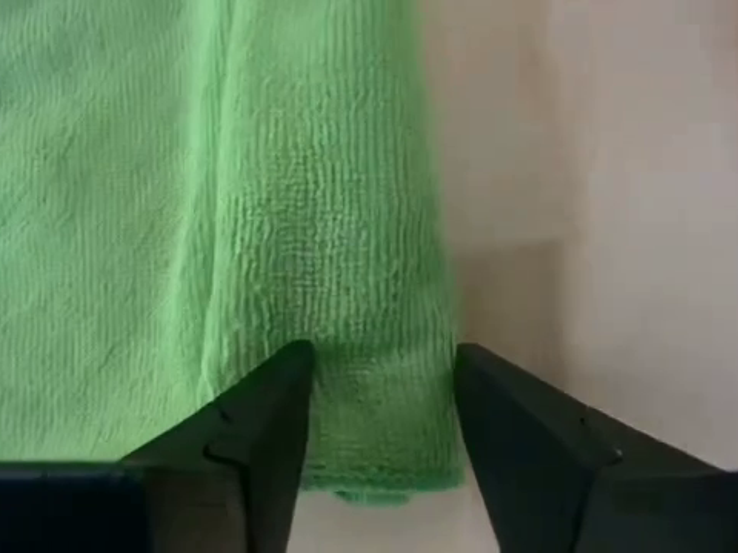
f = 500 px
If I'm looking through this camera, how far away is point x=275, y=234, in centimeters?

about 11.2 centimeters

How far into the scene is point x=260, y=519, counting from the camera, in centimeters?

about 6.2 centimeters

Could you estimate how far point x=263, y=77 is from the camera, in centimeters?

about 11.7 centimeters

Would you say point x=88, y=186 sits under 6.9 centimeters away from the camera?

nope

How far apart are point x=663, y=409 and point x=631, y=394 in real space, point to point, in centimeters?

about 0.9 centimeters

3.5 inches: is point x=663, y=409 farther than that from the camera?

yep

